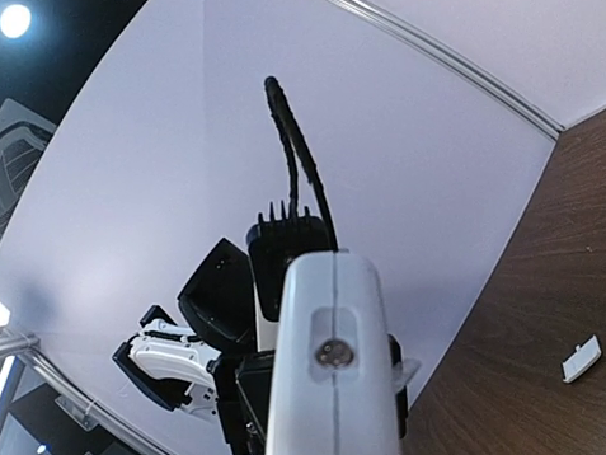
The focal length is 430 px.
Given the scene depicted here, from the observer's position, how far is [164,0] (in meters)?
0.870

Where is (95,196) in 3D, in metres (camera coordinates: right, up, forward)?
(-0.435, 0.069, 0.836)

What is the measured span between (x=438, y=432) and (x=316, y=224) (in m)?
0.522

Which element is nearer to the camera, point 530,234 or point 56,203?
point 530,234

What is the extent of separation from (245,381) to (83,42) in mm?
2788

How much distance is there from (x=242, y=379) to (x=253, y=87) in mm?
752

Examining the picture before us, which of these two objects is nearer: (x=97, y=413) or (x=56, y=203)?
(x=97, y=413)

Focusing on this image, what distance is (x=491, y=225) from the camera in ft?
2.615

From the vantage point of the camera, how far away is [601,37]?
0.530 m

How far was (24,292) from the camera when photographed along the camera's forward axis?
0.816 metres

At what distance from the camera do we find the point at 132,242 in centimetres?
82.6

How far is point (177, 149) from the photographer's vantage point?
2.763 ft

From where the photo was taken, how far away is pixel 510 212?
0.800 meters

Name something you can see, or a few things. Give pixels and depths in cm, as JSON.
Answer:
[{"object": "remote", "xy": [333, 422], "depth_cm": 5.0}]

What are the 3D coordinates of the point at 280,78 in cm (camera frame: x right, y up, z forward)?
(-4.8, 30.4, 84.3)

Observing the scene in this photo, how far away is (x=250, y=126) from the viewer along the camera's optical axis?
33.18 inches

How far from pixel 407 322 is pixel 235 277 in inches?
22.71

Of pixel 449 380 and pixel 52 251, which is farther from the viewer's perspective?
pixel 52 251
